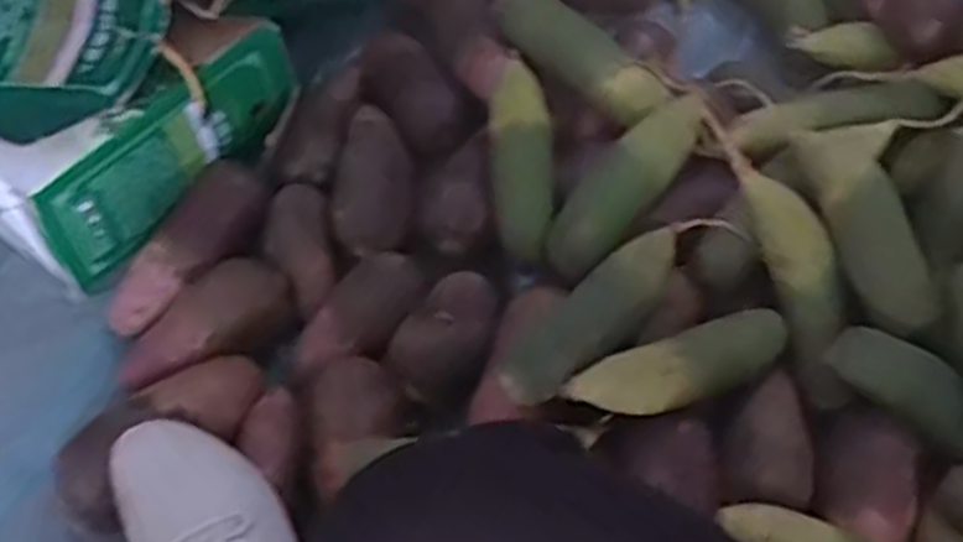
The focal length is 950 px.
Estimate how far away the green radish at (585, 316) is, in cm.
73.1
